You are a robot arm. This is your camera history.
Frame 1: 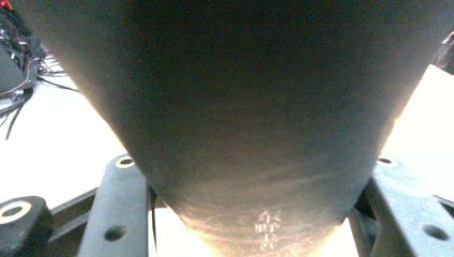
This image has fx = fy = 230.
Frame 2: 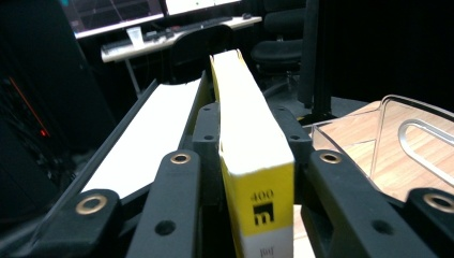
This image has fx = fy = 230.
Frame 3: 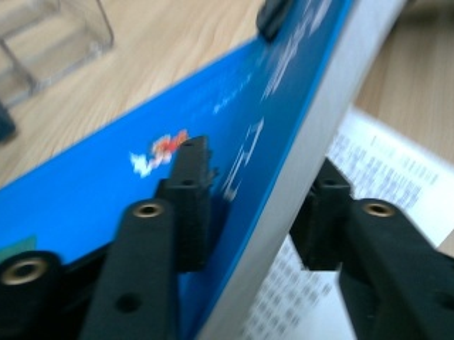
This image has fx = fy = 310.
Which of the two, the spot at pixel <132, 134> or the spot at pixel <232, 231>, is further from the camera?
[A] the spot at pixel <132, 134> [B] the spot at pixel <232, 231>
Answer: A
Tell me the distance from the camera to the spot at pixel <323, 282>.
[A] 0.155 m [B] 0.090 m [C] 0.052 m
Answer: A
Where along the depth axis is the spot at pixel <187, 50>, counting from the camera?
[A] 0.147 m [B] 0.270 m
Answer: B
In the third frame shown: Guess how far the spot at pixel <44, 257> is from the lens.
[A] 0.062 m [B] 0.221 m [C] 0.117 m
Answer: A
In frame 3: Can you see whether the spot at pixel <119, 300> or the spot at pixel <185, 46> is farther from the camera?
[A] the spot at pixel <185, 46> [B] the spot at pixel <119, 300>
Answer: A
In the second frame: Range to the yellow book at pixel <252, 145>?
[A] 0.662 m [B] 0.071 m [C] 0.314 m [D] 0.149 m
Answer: B
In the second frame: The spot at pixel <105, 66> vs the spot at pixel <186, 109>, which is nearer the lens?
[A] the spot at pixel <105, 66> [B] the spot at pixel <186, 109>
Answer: B
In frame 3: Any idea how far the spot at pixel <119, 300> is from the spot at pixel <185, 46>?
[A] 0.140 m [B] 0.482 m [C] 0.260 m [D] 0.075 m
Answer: C
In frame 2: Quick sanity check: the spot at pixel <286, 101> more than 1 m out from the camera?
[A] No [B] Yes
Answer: B
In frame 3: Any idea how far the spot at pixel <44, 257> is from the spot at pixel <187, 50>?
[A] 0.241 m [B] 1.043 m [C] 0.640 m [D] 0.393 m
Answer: A
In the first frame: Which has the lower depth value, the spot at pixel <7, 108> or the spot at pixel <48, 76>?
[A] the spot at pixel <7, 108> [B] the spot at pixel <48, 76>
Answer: A
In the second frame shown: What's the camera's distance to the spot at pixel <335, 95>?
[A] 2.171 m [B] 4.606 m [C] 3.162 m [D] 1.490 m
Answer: D
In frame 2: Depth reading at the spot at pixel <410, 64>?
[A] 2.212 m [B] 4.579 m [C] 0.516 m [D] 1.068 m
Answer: D
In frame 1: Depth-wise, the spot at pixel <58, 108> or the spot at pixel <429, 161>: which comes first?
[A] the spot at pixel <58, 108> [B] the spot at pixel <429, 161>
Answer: B
